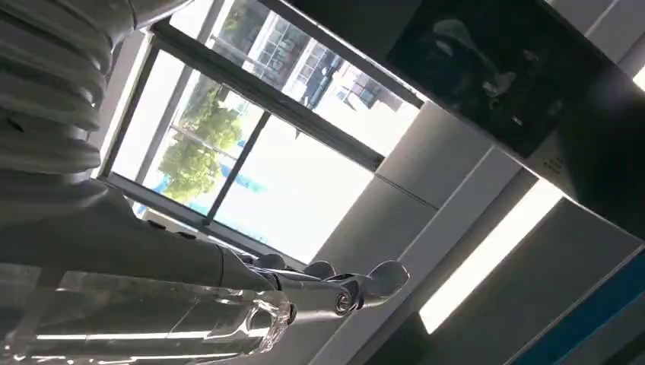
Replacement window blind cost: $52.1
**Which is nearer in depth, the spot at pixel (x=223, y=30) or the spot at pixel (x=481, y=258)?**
the spot at pixel (x=481, y=258)

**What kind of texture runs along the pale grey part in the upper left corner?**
Rounded, ribbed folds

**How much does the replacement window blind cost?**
The replacement window blind costs $52.1.

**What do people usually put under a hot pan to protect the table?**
A trivet

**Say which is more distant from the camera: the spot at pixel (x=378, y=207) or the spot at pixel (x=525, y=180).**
the spot at pixel (x=378, y=207)

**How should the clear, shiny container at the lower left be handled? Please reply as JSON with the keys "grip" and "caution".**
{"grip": "hold it gently but firmly around its body", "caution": "avoid squeezing or dropping it, as it may be breakable or slippery"}

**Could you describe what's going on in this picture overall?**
The view is tilted and looks up past a robotic hand and a clear, shiny container towards a bright window. Greenery and buildings show through the glass, while a dark panel and a glowing strip light fill the right side.

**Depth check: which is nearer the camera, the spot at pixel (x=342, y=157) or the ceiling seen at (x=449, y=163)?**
the ceiling seen at (x=449, y=163)

